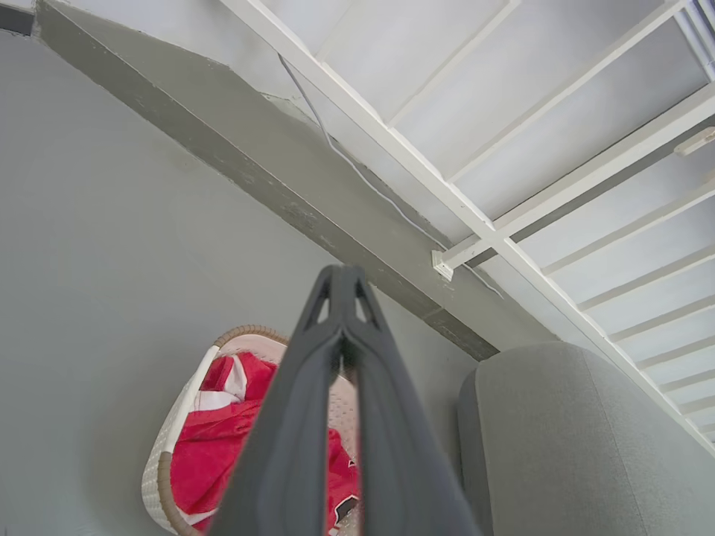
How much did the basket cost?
I can't tell the basket's price from the photo.

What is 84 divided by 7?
It's 12

Which of the spot at <266, 368> or the spot at <532, 202> is the shorter distance from the camera?
spot at <266, 368>

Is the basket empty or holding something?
The basket is holding red and white fabric.

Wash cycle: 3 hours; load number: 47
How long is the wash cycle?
3 hours

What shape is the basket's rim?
Oval

How far off is the spot at <102, 103> from whoever took this picture in mm? Just the number.
585

